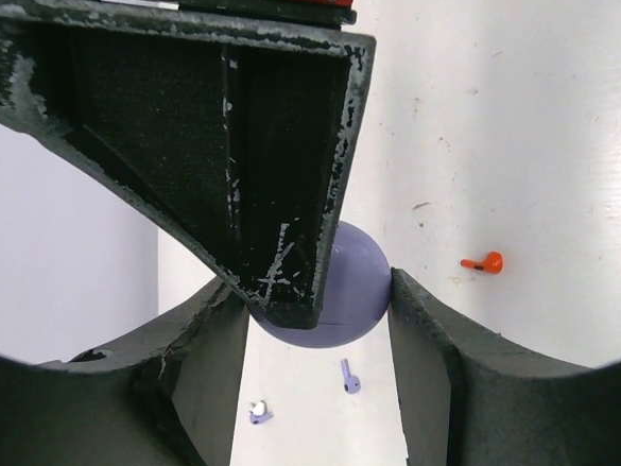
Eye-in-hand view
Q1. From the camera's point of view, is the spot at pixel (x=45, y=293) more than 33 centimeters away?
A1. Yep.

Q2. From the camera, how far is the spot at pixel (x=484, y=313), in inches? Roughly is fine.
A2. 12 inches.

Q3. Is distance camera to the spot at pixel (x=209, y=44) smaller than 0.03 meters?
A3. Nope.

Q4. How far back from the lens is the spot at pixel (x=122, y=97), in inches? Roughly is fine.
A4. 3 inches.

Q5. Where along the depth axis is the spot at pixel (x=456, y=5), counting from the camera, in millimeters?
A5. 324 millimeters.

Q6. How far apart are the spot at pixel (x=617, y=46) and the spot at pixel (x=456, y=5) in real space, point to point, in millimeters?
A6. 122 millimeters.

